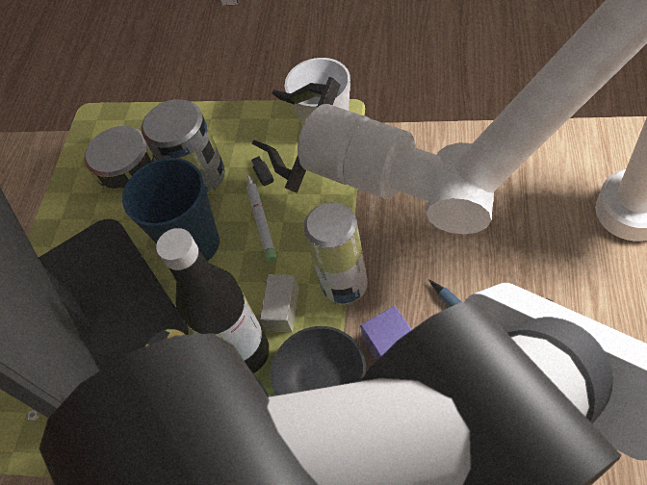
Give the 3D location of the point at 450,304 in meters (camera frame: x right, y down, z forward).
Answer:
(0.138, 0.068, 0.727)

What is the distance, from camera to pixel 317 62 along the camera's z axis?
0.847 metres

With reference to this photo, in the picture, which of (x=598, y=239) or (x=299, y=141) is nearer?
(x=299, y=141)

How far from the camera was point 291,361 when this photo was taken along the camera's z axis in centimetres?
71.6

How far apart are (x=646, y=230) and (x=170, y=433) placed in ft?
2.120

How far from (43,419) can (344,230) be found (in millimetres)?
393

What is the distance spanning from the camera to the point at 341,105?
82.2 cm

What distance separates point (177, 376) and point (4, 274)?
0.318 m

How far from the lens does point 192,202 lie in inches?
31.84

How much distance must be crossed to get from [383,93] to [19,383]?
1.653m

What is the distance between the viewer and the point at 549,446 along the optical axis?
0.864 feet

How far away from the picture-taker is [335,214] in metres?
0.660

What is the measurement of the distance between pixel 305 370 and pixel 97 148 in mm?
417

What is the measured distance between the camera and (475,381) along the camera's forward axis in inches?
11.06

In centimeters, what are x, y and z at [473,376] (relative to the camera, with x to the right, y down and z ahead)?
(6.4, 5.7, 28.2)

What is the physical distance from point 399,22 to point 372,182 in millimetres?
1527

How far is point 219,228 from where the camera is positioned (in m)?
0.836

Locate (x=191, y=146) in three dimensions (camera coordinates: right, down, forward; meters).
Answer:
(-0.155, -0.112, 0.787)

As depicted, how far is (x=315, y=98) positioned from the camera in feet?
2.914
